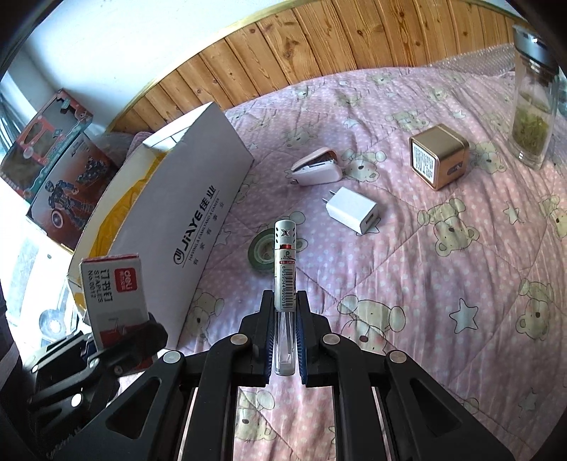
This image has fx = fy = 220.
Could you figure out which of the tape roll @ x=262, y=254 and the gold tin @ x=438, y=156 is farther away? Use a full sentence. Of the pair the tape roll @ x=262, y=254 and the gold tin @ x=438, y=156, the one farther out is the tape roll.
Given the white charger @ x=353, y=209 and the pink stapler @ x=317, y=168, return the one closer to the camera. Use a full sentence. Comparing how far the white charger @ x=353, y=209 and the pink stapler @ x=317, y=168 are from the camera, the nearer is the white charger.
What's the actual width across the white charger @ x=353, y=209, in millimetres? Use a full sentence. The white charger @ x=353, y=209 measures 34 millimetres across.
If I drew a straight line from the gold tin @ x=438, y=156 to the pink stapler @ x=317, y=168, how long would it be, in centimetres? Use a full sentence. Measured point to point, the gold tin @ x=438, y=156 and the pink stapler @ x=317, y=168 are 13.3 centimetres apart.
